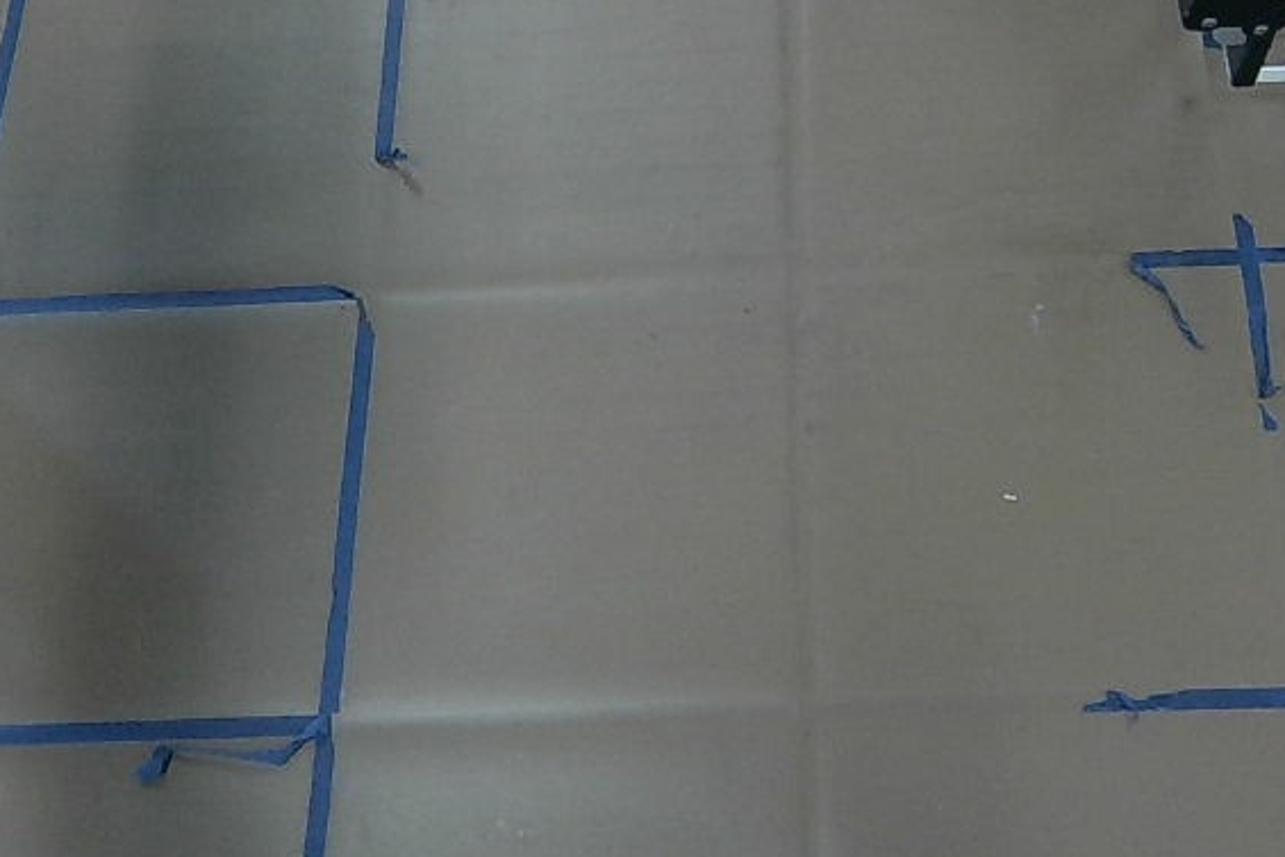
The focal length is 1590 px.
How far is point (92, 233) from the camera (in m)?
0.919
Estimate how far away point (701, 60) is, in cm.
94.3
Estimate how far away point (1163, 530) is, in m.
0.814
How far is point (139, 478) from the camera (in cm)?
86.0
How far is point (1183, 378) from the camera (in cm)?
84.5
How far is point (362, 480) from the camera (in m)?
0.849
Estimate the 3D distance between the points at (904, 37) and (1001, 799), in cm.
43.6
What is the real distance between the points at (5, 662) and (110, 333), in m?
0.188
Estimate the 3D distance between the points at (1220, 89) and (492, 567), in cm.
48.9
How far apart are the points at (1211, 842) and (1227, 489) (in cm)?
17.6
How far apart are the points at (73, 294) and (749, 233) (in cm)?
38.6
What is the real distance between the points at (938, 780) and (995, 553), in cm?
11.7
